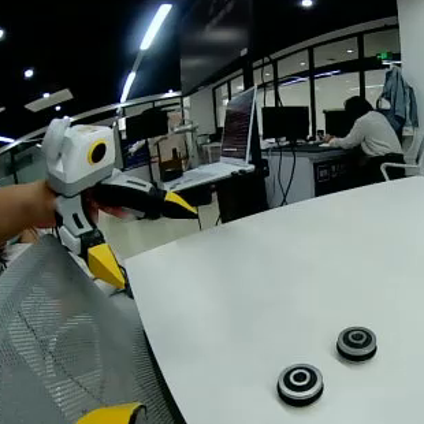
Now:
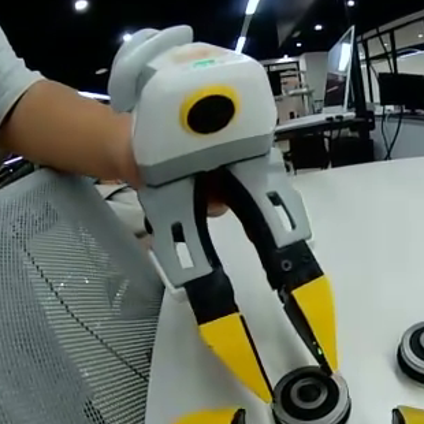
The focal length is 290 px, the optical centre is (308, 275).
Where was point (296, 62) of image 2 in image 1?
[179, 97]
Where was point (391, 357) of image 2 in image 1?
[333, 352]
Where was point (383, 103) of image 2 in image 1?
[266, 136]
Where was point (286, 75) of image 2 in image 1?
[170, 110]
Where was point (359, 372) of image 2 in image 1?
[318, 364]
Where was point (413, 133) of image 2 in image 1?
[296, 164]
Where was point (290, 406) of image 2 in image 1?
[293, 387]
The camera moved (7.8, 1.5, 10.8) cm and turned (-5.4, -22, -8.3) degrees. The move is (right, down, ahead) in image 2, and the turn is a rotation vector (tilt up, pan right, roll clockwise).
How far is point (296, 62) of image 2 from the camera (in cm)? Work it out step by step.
Match in image 1: (179, 97)
Lens distortion: too large to triangulate
Estimated depth ≈ 389.0 cm
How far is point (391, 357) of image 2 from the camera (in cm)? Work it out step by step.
Match in image 1: (333, 352)
Lens distortion: too large to triangulate
Estimated depth ≈ 17.5 cm
